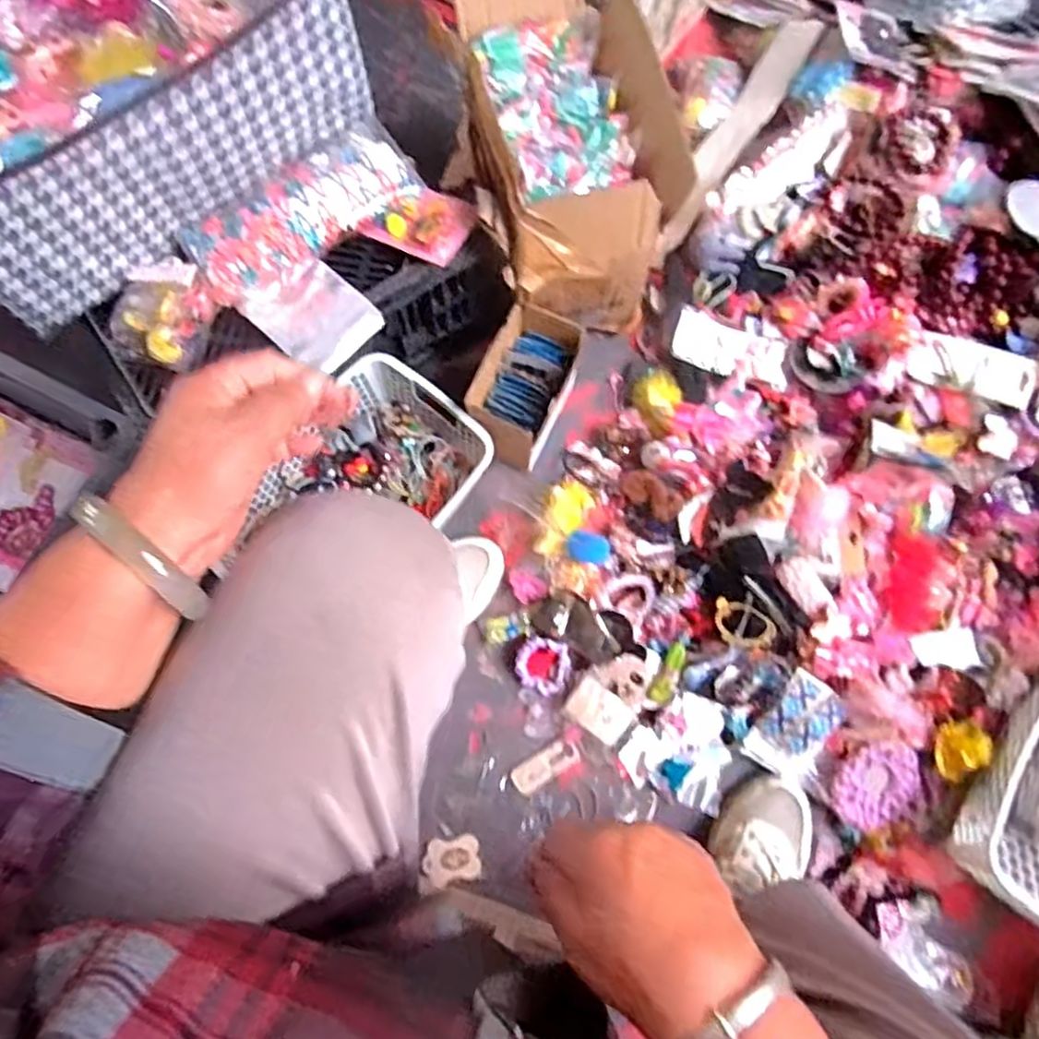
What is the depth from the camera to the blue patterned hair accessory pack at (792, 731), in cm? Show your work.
Edges: (825, 683), (767, 771)
Physical size parallel to the image plane ~ 11.0 cm
Size in pixels = sqrt((825 - 767)**2 + (771 - 683)**2) = 105 px
Focal length ~ 680 px
Distance from the camera = focal length * physical size / size in pixels = 680 * 11.0 / 105 = 71.2 cm
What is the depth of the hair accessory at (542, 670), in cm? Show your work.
Edges: (542, 637), (543, 697)
Physical size parallel to the image plane ~ 6.7 cm
Size in pixels = sqrt((543 - 542)**2 + (697 - 637)**2) = 60 px
Distance from the camera = focal length * physical size / size in pixels = 680 * 6.7 / 60 = 75.9 cm
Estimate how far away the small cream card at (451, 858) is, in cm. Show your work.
Edges: (421, 863), (482, 863)
Physical size parallel to the image plane ~ 6.3 cm
Size in pixels = 482 - 421 = 61 px
Distance from the camera = focal length * physical size / size in pixels = 680 * 6.3 / 61 = 70.2 cm
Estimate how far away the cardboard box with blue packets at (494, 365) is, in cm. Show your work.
Edges: (554, 314), (495, 457)
Physical size parallel to the image plane ~ 17.9 cm
Size in pixels = sqrt((554 - 495)**2 + (457 - 314)**2) = 155 px
Distance from the camera = focal length * physical size / size in pixels = 680 * 17.9 / 155 = 78.5 cm
